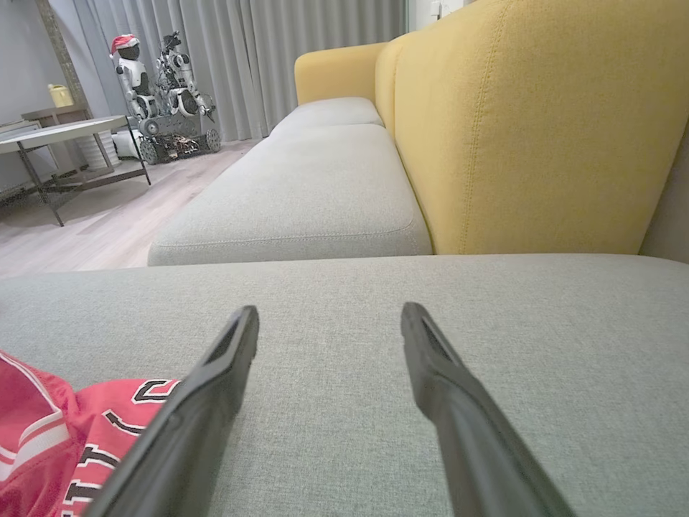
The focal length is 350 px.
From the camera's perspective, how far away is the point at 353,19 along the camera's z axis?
3325mm

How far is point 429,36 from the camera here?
0.841 m

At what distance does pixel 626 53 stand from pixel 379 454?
1.803ft

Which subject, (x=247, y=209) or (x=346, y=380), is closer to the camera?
(x=346, y=380)

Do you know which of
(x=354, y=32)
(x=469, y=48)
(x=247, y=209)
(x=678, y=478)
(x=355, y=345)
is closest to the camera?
(x=678, y=478)

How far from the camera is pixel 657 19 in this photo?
0.444 meters

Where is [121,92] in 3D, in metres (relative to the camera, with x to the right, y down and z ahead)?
(-2.289, -1.711, 3.595)

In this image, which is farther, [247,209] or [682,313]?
[247,209]

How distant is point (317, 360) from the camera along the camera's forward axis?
0.965 feet

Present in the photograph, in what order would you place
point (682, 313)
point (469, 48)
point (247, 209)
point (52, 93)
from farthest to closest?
1. point (52, 93)
2. point (247, 209)
3. point (469, 48)
4. point (682, 313)

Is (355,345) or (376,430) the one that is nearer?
(376,430)

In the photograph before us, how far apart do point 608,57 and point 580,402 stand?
0.437 meters

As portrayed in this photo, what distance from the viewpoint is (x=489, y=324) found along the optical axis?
0.324m

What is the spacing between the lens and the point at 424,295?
373 millimetres

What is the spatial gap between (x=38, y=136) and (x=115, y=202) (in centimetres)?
53.9

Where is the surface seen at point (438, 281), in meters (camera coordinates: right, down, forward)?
(0.106, 0.026, 0.403)

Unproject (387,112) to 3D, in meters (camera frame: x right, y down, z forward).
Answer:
(0.199, -0.686, 1.735)

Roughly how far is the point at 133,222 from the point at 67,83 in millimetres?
1999

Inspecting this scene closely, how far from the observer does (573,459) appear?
8.35 inches

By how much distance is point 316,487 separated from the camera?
0.205 m

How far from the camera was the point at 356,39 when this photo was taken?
11.139 ft

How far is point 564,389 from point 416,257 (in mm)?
245

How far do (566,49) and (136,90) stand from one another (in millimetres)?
3791
